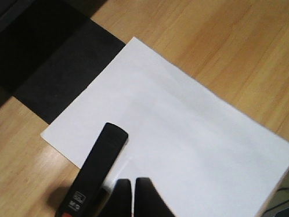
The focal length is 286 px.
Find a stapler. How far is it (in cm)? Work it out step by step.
Pixel: (91, 179)
Endpoints: (79, 171), (102, 184)
Span in the image = sqrt((102 - 79)^2 + (184 - 171)^2) = 26 px
Actual span ≈ 3.2 cm
Distance from the camera = focal length * actual span / span in the image = 286 * 3.2 / 26 = 35.2 cm
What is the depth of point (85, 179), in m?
0.340
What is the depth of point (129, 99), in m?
0.442
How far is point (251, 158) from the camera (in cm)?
40.8
